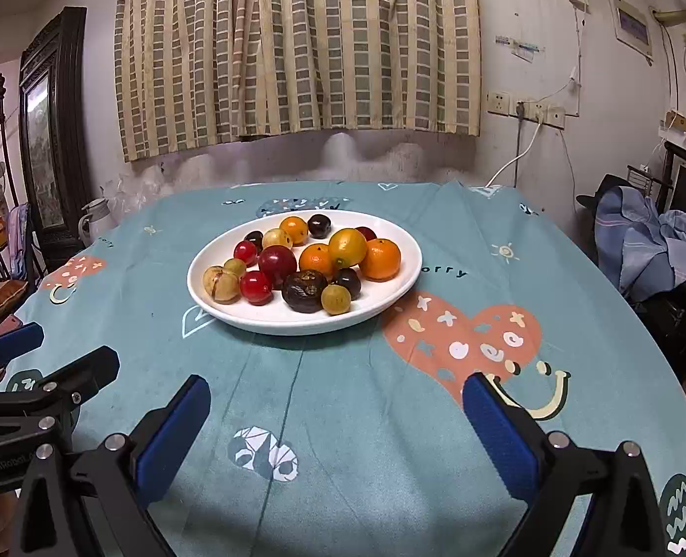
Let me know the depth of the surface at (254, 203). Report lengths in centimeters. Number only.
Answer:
56.8
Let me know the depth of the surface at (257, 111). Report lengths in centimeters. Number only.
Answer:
86.3
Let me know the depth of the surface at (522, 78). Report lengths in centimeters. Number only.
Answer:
79.1
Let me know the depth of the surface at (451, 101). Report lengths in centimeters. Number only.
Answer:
81.0
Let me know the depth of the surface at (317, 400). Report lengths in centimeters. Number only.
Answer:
20.2
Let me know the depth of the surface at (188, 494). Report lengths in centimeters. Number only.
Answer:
13.4
